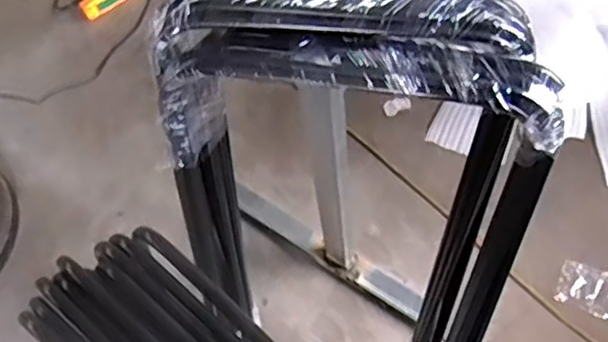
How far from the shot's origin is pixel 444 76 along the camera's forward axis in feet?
1.714

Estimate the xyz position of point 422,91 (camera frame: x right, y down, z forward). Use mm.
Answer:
(97, -64, 524)

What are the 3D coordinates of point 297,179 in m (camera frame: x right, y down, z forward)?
(-0.015, 0.019, 1.422)

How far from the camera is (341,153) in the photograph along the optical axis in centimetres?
89.5

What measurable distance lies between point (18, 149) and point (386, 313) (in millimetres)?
920

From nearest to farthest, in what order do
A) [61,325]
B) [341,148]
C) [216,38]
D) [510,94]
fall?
[61,325]
[510,94]
[216,38]
[341,148]

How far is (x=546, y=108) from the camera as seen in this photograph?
52.2cm

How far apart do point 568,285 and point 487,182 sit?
2.586 ft

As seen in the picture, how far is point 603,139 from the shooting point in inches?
57.73

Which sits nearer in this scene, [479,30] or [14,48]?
[479,30]

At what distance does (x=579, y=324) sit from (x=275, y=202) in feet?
2.165

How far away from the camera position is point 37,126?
4.907 ft

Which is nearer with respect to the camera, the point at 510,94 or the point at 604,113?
the point at 510,94

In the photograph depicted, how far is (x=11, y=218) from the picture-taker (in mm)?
1402

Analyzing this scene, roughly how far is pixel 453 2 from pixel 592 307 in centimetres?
95.3

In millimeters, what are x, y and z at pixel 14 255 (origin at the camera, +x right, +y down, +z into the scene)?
(-631, 184, 1416)

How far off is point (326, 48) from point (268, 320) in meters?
0.876

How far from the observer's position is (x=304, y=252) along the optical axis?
1.350 meters

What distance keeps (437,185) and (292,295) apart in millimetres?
396

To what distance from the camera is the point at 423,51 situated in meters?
0.543

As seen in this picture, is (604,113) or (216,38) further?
(604,113)

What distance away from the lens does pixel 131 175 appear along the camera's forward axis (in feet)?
4.759

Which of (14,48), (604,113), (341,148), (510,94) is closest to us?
(510,94)
